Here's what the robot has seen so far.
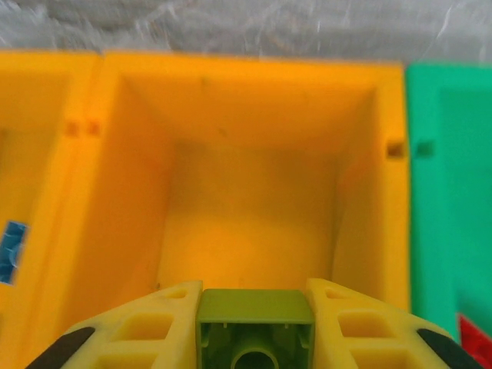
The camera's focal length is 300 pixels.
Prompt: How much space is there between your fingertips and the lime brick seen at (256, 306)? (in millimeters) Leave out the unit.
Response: 16

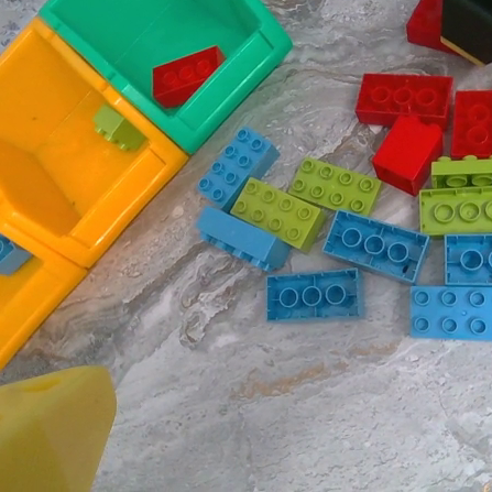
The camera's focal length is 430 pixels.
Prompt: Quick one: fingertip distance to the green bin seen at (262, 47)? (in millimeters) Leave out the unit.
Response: 298

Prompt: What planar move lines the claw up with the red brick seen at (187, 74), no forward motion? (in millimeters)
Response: left: 110, up: 32

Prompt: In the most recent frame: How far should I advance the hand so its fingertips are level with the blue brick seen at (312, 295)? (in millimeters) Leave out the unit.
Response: 173

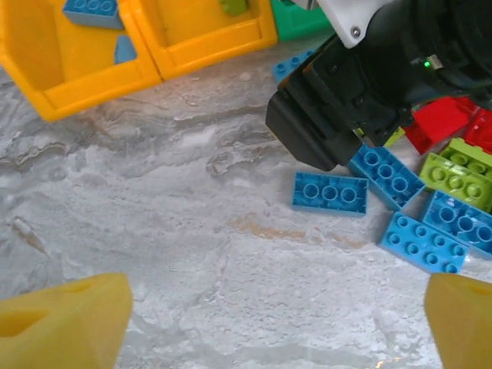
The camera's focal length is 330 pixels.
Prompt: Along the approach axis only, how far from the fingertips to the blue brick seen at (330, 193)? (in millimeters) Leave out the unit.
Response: 181

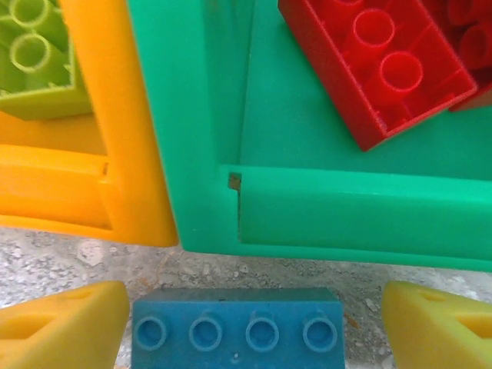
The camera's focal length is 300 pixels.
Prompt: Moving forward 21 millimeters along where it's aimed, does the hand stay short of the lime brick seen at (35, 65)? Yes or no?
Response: yes

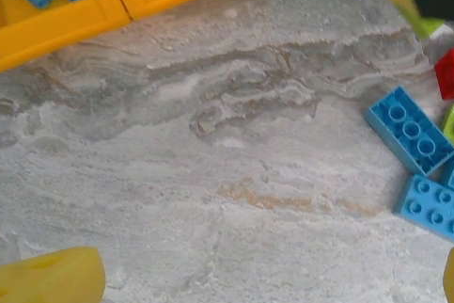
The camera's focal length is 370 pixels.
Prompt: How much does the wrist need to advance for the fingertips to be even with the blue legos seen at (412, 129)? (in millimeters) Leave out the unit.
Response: 183

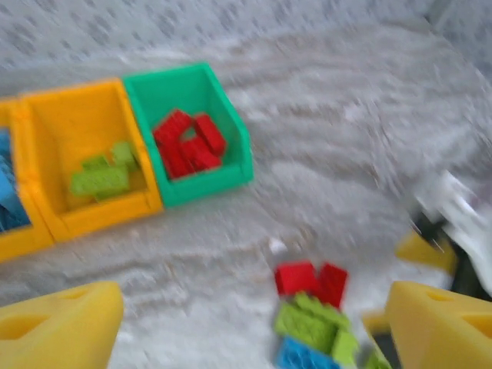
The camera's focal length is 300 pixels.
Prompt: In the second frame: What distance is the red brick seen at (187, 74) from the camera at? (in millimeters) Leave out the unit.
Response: 365

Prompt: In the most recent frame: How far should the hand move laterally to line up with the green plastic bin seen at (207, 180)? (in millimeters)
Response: left: 57

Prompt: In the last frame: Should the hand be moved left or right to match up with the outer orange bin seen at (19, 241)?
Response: left

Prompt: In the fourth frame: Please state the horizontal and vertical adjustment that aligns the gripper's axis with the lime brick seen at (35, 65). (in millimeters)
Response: left: 75, up: 65

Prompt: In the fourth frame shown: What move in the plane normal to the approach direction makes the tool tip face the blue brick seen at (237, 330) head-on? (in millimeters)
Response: left: 5, down: 5

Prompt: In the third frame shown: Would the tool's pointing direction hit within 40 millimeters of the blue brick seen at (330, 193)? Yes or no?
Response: no

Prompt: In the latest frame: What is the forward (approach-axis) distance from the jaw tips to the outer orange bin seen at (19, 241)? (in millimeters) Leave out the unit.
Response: 186

